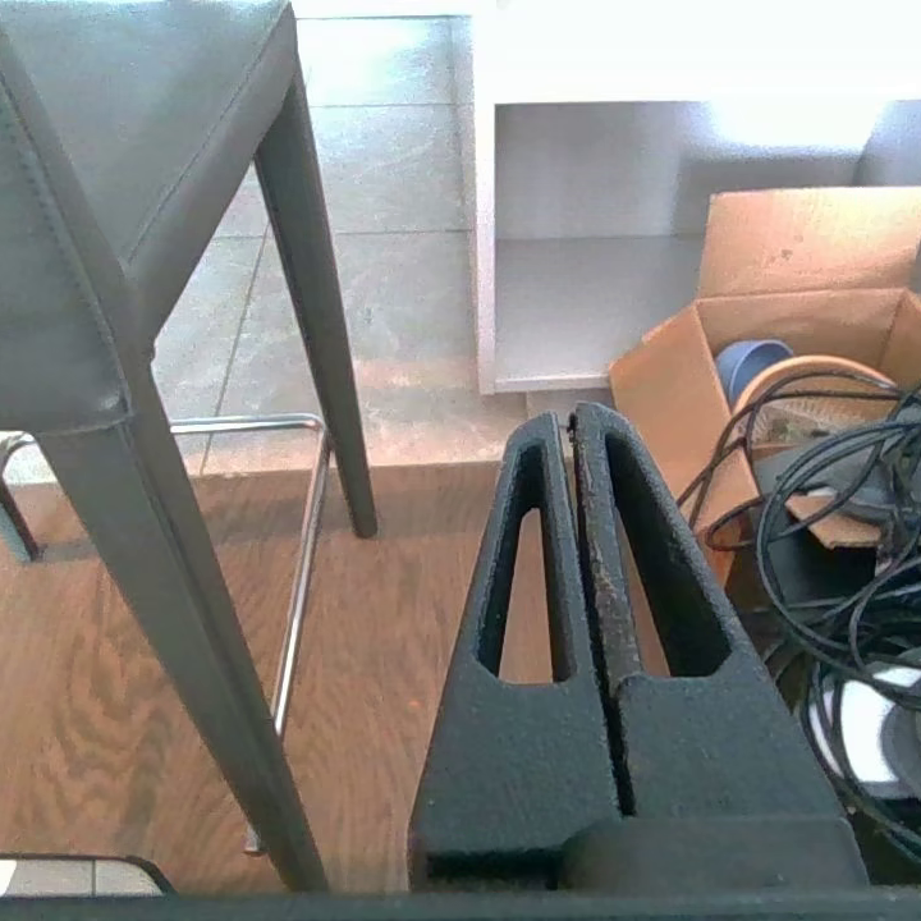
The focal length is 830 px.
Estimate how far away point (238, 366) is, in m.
1.193
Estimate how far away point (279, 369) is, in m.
1.189
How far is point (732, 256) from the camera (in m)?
0.879
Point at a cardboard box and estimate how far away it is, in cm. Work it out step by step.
Location: (810, 247)
Opposite edges: (610, 383), (918, 245)
Size in the image = √((918 - 610)² + (383 - 245)²) = 338 px
True size ≈ 36.2 cm
Depth = focal length × true size / size in the image = 830 × 36.2 / 338 = 88.9 cm
